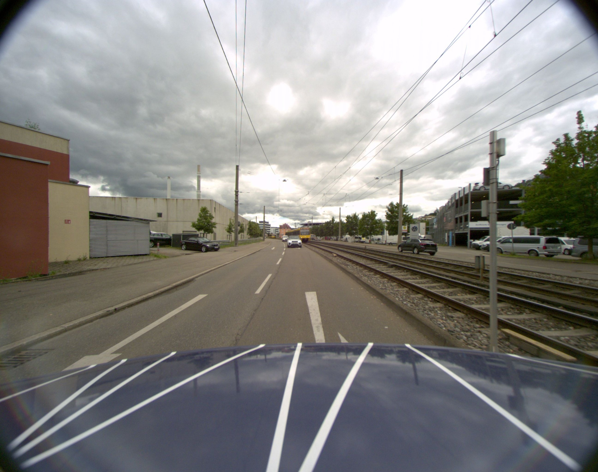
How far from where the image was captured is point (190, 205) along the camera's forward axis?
33.8 meters

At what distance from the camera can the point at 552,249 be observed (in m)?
18.9

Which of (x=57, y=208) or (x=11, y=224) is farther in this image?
(x=57, y=208)

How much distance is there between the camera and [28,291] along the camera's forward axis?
597cm

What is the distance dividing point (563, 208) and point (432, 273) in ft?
47.6

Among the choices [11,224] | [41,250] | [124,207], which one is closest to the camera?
[11,224]

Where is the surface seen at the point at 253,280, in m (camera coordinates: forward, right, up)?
(8.13, -1.80, -1.65)

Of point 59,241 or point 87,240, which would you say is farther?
point 87,240

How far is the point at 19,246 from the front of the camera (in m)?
6.91

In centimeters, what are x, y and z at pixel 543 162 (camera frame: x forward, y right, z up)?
(1659, 1922, 599)

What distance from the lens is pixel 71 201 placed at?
34.0ft

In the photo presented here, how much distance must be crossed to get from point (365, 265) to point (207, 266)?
888cm

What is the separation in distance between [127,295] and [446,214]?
52.2 m

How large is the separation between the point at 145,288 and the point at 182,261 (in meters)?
6.43

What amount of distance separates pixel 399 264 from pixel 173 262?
12.9m

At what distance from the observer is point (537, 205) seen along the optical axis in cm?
1649

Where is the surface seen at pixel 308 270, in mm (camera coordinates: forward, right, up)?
(9947, 392, -1529)

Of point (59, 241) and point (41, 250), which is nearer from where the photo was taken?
point (41, 250)

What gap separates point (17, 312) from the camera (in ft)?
14.7

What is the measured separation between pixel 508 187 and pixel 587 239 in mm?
20270

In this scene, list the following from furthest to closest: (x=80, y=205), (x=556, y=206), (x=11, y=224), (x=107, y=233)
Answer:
(x=556, y=206)
(x=107, y=233)
(x=80, y=205)
(x=11, y=224)

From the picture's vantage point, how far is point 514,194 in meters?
30.4

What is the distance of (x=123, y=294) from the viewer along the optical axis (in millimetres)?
6170
